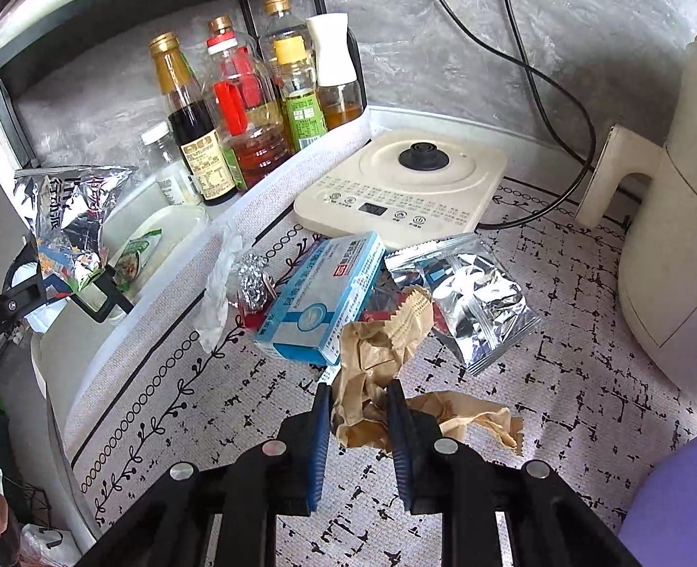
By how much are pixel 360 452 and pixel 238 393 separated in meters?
0.10

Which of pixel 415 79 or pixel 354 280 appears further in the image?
pixel 415 79

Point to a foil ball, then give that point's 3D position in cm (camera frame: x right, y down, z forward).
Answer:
(251, 282), at (-7.3, -0.1, 22.6)

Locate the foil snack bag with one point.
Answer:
[70, 212]

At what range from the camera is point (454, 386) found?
185 millimetres

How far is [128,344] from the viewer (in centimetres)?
23.6

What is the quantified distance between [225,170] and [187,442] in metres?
0.32

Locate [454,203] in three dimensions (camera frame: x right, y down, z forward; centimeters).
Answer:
(9.5, -7.4, 26.2)

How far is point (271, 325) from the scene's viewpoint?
0.21 m

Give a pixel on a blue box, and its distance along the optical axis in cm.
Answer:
[324, 297], 20.1 cm

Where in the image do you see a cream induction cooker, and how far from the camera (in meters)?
(402, 186), 0.291 meters

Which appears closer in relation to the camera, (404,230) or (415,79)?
(404,230)

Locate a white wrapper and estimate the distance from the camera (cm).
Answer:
(218, 287), 21.2 cm

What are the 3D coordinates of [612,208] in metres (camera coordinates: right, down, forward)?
(0.314, -0.100, 0.262)

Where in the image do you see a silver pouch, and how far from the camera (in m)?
(467,292), 0.189 m

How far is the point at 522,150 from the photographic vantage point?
1.013ft

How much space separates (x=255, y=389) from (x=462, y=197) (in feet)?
0.79

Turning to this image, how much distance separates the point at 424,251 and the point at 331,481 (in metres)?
0.17

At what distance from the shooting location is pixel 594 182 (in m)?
0.20

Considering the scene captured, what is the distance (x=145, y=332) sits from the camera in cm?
24.9

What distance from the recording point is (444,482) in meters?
0.06

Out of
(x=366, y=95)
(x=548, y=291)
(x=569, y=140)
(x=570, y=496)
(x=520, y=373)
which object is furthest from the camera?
(x=366, y=95)

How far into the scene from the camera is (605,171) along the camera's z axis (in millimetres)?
183
